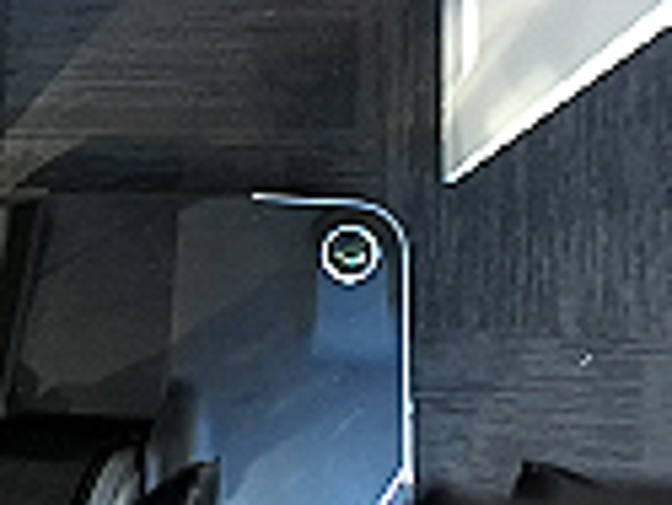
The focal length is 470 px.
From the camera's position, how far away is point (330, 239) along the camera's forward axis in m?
0.460

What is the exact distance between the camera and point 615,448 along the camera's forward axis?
732 mm

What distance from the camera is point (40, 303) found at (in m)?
0.489

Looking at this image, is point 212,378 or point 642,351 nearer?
point 212,378

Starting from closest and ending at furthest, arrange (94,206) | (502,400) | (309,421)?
(309,421), (94,206), (502,400)

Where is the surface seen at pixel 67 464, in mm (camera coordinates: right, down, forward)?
(-227, 180, 373)

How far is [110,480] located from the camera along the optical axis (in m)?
0.364

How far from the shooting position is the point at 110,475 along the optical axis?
1.205 ft

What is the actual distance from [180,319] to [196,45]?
506mm

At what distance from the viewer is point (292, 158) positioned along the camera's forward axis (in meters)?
0.746

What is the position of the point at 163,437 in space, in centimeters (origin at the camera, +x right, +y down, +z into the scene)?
(-16.5, 17.8, 43.5)

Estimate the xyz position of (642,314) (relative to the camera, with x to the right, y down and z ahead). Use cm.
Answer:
(44.8, 9.1, 73.6)

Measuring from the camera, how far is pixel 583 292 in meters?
0.739

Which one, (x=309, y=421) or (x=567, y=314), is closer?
(x=309, y=421)

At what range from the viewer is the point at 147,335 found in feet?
1.582

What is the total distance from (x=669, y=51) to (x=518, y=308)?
0.438m

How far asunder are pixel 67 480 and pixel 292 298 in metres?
0.247

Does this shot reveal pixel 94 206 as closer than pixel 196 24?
Yes

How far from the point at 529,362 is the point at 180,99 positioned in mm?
683

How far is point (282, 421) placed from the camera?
1.448ft

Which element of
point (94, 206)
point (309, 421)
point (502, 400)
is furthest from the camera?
point (502, 400)

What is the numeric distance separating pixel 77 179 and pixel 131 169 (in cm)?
9.3

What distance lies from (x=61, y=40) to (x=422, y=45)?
592 millimetres
